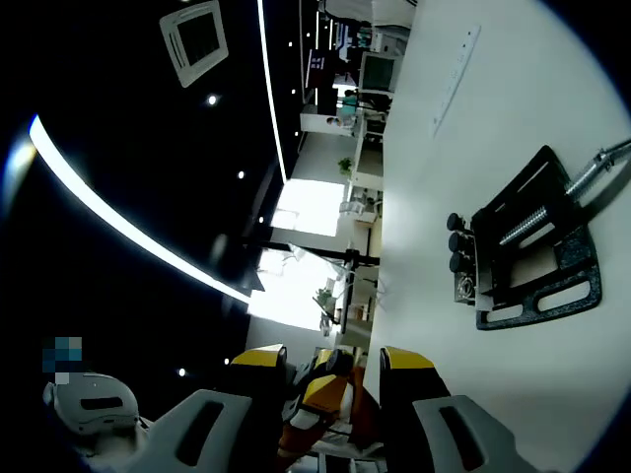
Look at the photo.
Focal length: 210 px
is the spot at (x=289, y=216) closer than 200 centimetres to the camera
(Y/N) N.
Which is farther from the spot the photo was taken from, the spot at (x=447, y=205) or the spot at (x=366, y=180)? The spot at (x=366, y=180).
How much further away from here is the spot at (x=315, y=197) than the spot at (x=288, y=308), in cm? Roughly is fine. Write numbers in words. Sixty-seven centimetres.
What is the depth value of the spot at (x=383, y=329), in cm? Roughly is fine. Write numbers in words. Fifty-one centimetres.
